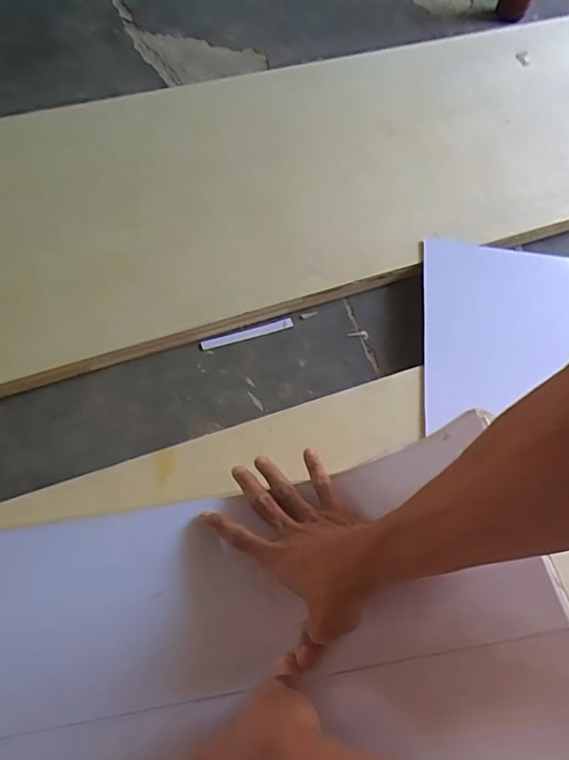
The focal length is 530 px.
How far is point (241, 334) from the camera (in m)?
0.878
